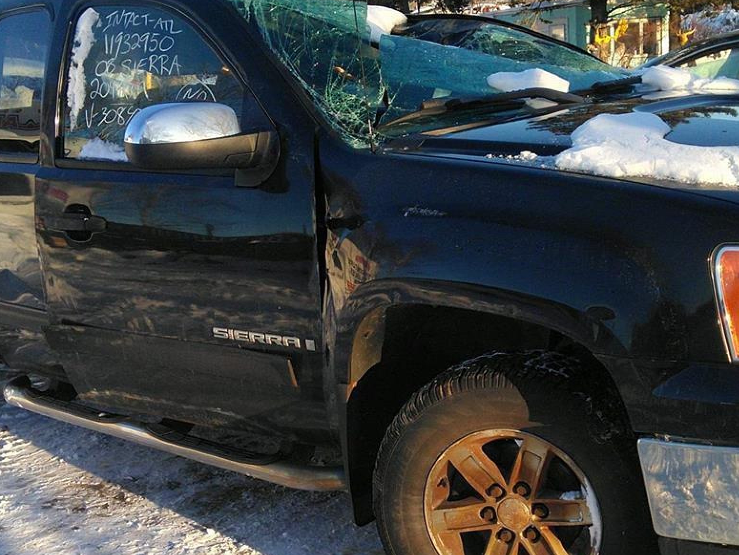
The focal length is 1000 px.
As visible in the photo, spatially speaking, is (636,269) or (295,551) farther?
(295,551)

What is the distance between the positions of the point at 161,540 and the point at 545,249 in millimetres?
2025

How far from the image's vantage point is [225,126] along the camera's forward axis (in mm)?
2978

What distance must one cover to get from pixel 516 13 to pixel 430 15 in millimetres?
19720

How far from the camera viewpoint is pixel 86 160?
3608 millimetres

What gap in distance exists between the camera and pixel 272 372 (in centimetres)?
318

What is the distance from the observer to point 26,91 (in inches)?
154

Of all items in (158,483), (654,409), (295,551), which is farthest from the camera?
(158,483)

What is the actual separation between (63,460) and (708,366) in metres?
3.29

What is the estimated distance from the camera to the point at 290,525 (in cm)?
374

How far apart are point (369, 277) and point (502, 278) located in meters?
0.43

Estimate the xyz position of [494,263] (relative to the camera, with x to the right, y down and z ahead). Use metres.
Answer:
(0.32, -0.03, 2.55)

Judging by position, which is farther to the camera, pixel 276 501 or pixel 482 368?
pixel 276 501

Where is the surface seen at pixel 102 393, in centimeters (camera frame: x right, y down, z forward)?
(-101, 45, 381)

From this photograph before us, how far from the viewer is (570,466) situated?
261 cm

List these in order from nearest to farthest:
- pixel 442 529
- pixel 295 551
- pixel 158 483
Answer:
pixel 442 529, pixel 295 551, pixel 158 483

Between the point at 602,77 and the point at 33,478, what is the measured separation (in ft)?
9.88

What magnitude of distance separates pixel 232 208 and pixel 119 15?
963 mm

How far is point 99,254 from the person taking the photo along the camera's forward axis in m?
3.54

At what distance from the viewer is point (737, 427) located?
7.34ft

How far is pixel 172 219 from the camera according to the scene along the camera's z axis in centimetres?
328

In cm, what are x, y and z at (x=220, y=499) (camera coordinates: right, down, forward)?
(-61, 91, 403)

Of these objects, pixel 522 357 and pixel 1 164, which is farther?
pixel 1 164
